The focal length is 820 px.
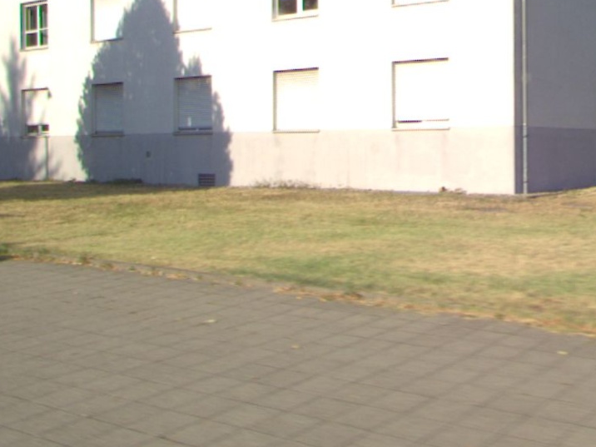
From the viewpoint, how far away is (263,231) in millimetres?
12360

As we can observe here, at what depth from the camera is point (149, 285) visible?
896 cm

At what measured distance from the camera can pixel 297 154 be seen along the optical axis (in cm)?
2048

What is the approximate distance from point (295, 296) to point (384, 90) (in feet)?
37.2

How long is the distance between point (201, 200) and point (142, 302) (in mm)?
9856

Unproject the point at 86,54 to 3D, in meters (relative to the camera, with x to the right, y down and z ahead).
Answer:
(-6.24, -4.96, 26.11)

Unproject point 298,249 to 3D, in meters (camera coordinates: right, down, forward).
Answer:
(0.03, 0.30, 10.23)

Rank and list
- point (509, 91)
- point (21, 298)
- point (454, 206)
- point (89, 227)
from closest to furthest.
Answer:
point (21, 298)
point (89, 227)
point (454, 206)
point (509, 91)

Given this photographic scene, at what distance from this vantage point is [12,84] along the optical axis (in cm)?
2896

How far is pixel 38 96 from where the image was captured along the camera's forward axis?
2823 centimetres

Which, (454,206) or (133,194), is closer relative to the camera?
(454,206)

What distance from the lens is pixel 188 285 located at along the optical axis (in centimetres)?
882

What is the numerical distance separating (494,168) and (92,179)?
13.3 metres

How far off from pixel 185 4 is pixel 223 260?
15048 millimetres

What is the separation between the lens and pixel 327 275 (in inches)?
325

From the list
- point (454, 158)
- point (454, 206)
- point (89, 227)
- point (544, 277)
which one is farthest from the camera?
point (454, 158)

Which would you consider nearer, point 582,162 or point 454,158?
point 454,158

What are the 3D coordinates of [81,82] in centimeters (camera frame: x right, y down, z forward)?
(-644, -417, 2637)

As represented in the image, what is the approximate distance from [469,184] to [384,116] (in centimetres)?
271

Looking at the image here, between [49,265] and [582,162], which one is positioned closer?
[49,265]

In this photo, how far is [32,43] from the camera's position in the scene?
2861 cm

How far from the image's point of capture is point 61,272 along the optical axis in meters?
9.98

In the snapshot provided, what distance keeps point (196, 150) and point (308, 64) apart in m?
4.54
